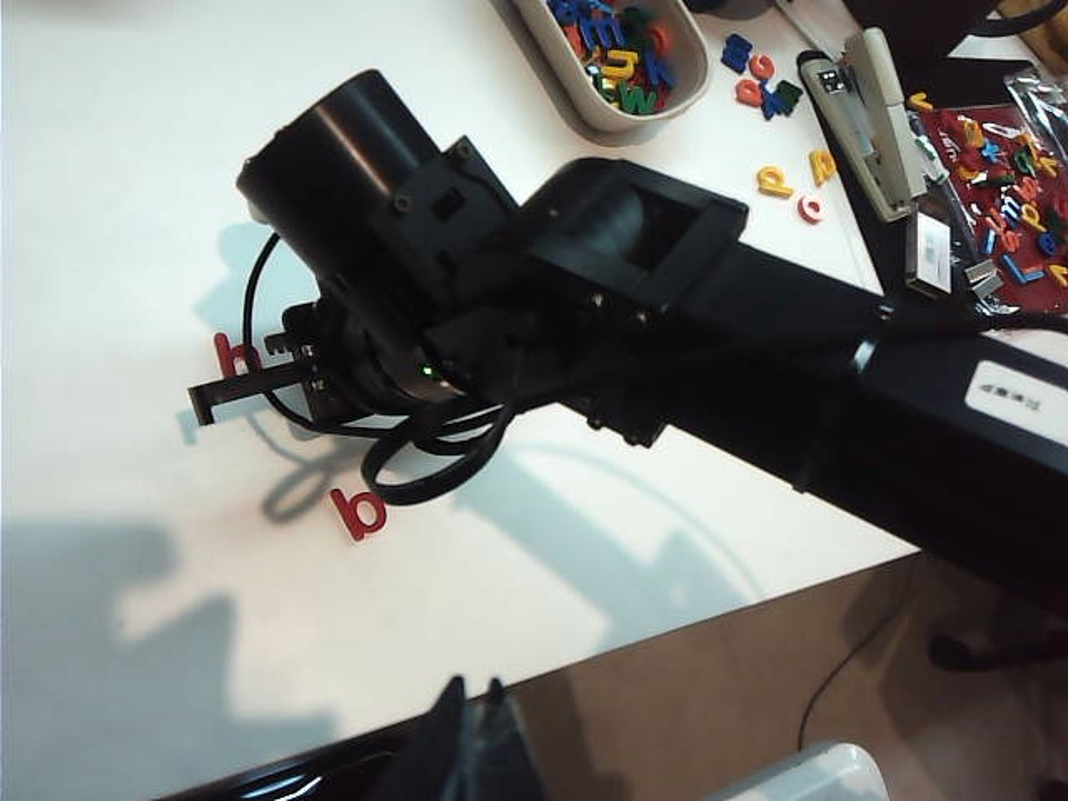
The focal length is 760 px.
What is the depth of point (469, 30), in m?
0.552
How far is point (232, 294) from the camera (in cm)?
43.3
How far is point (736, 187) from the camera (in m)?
0.617
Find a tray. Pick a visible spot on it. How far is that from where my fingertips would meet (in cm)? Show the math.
Where the fingertips would meet: at (474, 706), depth ≈ 9.5 cm
Tray: at (589, 85), depth ≈ 52.1 cm
Ahead = object depth − fingertip depth = 52.1 − 9.5 = 42.6 cm
Right of the fingertips ≈ 3.8 cm
Down from the fingertips ≈ -25.5 cm
Distance = √(ahead² + right² + down²) = √(42.6² + 3.8² + (-25.5)²) = 49.8 cm
